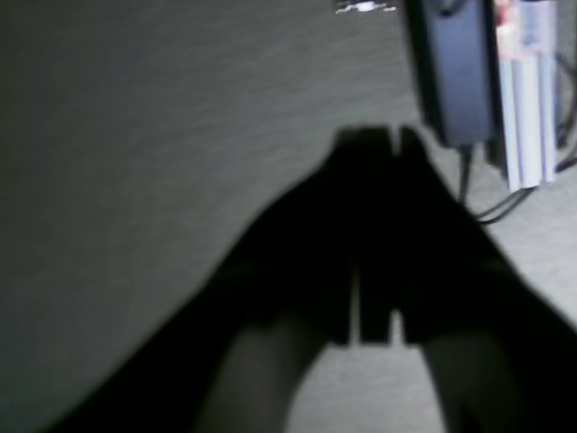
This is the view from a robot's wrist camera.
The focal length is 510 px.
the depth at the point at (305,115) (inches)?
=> The point at (305,115) lies at roughly 25.5 in from the camera.
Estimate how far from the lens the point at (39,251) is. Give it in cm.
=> The distance between the lens and the point at (39,251) is 81.4 cm.
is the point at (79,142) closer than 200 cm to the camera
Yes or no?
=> yes
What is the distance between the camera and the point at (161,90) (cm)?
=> In this image, the depth of the point at (161,90) is roughly 64.2 cm.
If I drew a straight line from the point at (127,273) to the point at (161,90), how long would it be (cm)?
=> The estimated distance from the point at (161,90) to the point at (127,273) is 31.8 cm.
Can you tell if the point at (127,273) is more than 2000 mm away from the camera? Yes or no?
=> no
